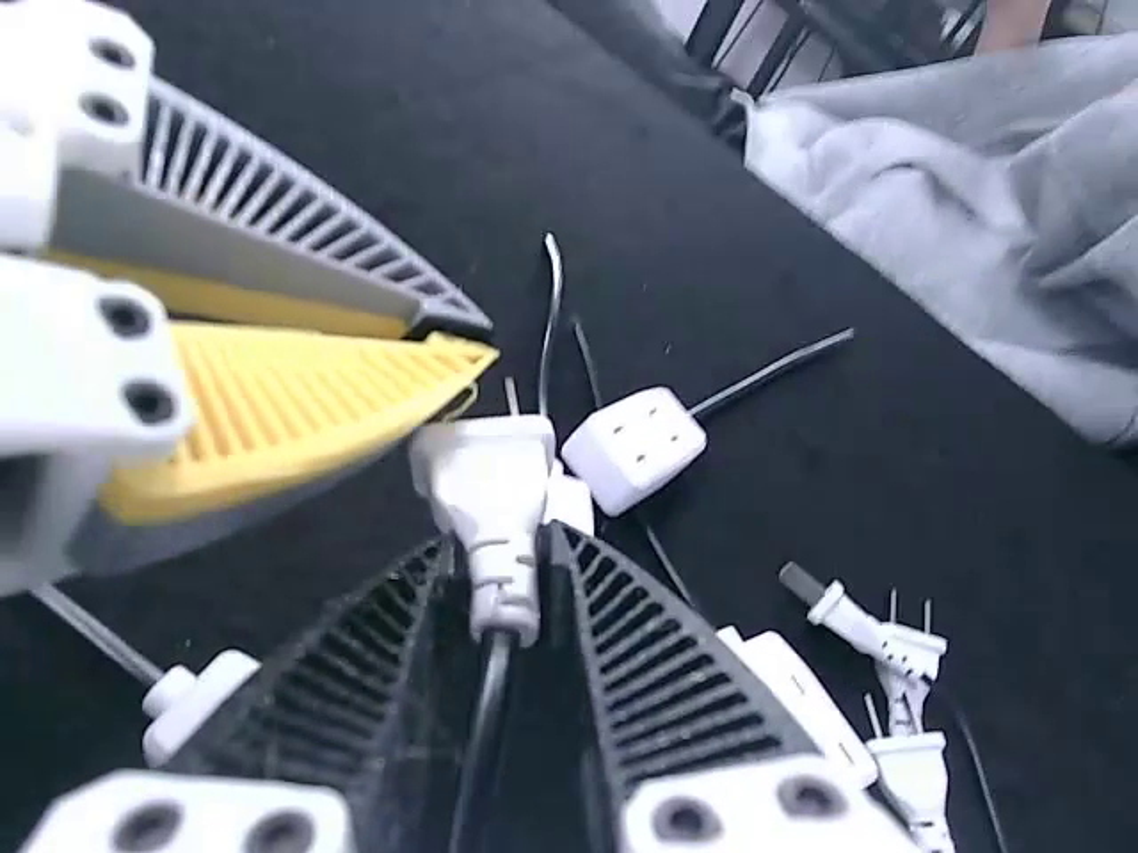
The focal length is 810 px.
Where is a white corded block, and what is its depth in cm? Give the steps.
Location: (630, 448)
Endpoints: (603, 407), (663, 484)
Size in pixels = sqrt((663 - 603)^2 + (484 - 407)^2) = 98 px
Physical size ≈ 3.3 cm
Depth = focal length * physical size / size in pixels = 810 * 3.3 / 98 = 27.3 cm
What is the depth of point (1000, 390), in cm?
40.7
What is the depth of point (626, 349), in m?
0.33
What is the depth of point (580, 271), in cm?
34.5
